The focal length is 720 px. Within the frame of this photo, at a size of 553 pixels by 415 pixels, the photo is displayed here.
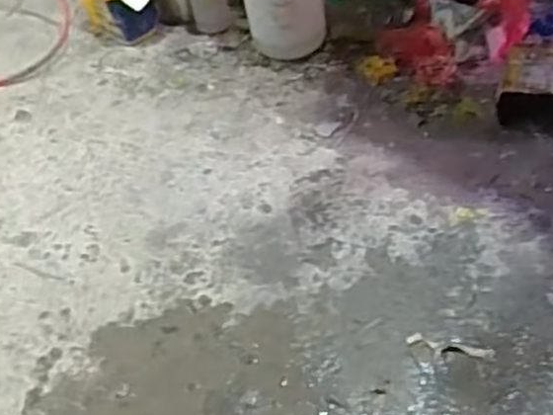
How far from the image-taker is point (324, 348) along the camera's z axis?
109.3 centimetres

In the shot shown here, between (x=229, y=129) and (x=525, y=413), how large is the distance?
2.586ft

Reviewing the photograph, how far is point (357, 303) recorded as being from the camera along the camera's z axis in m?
1.13

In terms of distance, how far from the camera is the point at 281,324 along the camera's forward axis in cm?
113.8

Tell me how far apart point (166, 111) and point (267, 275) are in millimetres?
508

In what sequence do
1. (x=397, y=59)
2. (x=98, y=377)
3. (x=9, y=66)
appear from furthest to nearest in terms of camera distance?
(x=9, y=66) > (x=397, y=59) > (x=98, y=377)

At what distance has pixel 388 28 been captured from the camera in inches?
61.69

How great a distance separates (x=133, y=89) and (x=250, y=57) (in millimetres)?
265

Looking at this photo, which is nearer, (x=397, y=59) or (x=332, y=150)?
(x=332, y=150)

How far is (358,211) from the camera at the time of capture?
1262 millimetres

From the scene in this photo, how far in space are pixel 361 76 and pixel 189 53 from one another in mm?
409

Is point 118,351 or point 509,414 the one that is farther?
point 118,351

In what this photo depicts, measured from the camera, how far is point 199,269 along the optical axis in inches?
48.15

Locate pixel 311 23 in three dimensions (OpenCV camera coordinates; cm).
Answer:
(7.5, -39.5, 153.0)

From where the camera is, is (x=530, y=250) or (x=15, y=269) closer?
(x=530, y=250)

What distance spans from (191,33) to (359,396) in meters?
1.02

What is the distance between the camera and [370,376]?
1045 millimetres

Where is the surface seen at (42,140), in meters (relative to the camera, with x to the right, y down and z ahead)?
(-0.475, -0.137, 1.505)

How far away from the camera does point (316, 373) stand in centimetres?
106.8

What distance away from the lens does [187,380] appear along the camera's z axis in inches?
42.37

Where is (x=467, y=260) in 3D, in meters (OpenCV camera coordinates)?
(0.315, 0.087, 1.169)

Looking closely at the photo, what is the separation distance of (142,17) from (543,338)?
1140 mm

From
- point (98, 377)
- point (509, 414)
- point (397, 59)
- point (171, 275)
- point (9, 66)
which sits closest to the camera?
point (509, 414)
